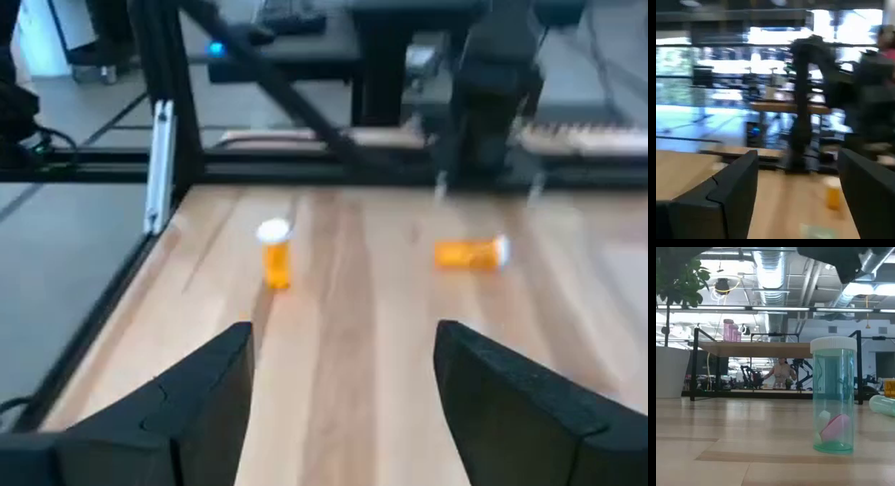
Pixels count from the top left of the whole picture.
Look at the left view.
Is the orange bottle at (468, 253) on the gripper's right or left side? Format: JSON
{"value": "right"}
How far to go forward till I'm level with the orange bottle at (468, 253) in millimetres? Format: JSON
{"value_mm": 317}
